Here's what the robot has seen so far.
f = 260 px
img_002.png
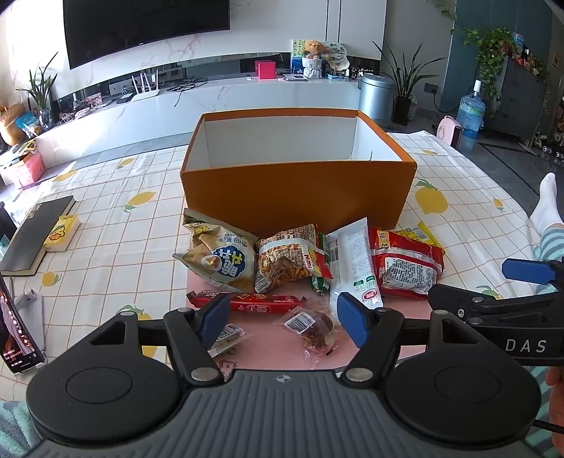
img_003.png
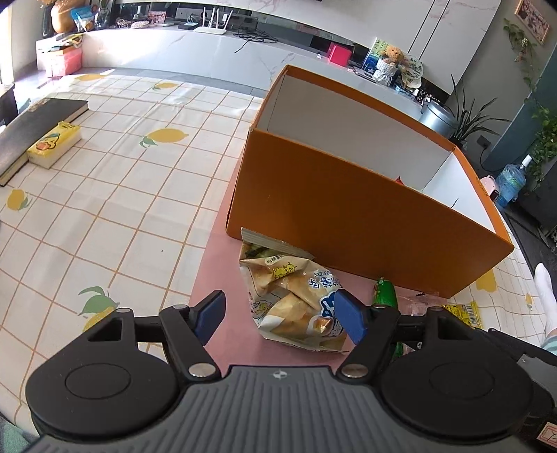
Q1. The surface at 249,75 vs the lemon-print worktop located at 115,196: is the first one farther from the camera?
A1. Yes

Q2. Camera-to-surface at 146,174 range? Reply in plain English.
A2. Somewhere near 25.8 centimetres.

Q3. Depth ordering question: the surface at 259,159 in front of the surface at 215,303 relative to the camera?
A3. No

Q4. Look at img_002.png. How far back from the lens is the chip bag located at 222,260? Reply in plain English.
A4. Estimated at 25.7 centimetres.

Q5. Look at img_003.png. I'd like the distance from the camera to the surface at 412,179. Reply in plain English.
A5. 39.2 centimetres or so.

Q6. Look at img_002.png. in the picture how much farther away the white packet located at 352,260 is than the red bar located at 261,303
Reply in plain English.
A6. I'd say 4.0 centimetres.

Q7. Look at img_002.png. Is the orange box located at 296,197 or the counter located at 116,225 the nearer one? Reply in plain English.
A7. The nearer one is the orange box.

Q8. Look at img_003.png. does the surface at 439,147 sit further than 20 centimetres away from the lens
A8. Yes

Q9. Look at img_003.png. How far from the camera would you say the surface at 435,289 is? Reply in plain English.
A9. 26.2 centimetres or so.

